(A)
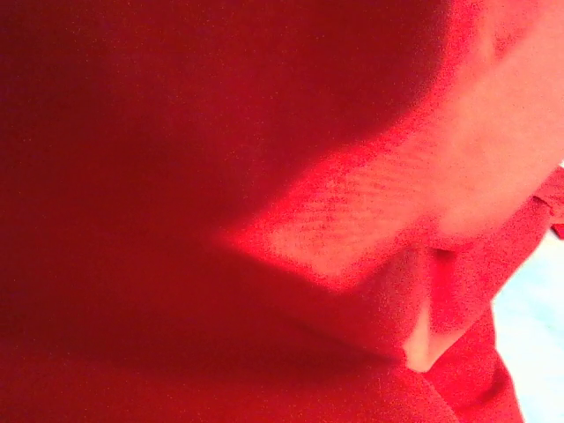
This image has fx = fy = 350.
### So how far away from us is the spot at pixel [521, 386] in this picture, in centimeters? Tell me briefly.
20.5 cm or so.

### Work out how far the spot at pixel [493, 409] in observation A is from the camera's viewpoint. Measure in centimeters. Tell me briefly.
18.6 cm from the camera.

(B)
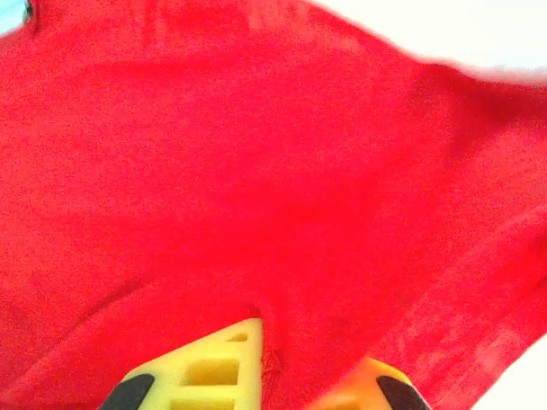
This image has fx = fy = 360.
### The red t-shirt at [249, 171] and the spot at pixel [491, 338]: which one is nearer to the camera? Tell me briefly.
Should be the spot at pixel [491, 338].

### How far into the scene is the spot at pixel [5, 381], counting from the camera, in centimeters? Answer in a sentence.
It's 22.4 cm away.

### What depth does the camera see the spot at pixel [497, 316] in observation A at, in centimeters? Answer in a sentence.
I'd say 24.1 cm.

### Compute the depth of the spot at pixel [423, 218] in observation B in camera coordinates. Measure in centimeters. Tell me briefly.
About 24.0 cm.

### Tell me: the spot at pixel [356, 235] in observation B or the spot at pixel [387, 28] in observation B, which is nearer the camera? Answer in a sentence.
The spot at pixel [356, 235] in observation B sits closer.

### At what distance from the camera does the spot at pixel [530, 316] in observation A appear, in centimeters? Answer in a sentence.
The camera is 24.8 cm from the spot at pixel [530, 316] in observation A.

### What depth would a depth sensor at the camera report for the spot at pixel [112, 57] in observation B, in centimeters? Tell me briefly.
34.5 cm, roughly.

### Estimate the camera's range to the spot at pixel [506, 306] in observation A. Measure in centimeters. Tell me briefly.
Estimated at 25.0 cm.

